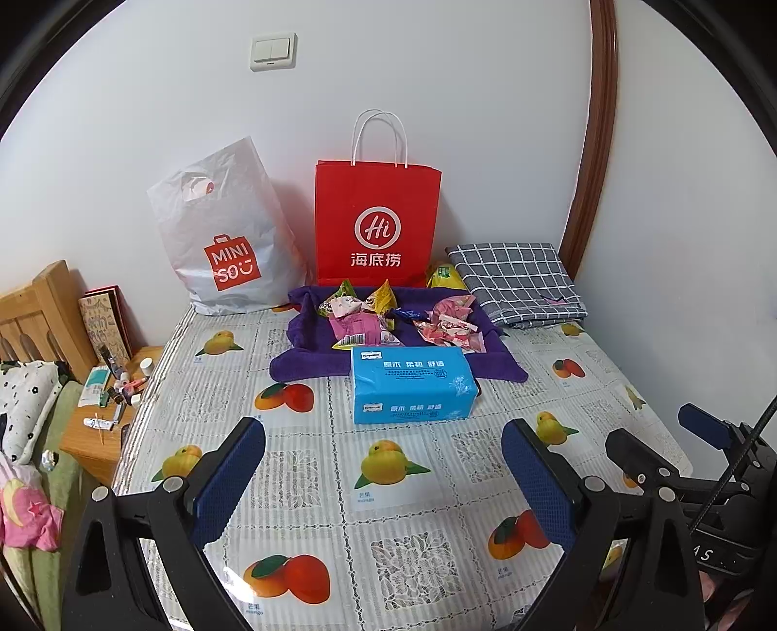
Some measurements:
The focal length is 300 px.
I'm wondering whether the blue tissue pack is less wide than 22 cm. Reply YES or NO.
YES.

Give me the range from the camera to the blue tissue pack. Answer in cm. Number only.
34.9

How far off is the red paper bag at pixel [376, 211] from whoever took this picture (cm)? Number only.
50.0

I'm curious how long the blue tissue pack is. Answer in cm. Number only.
15.2

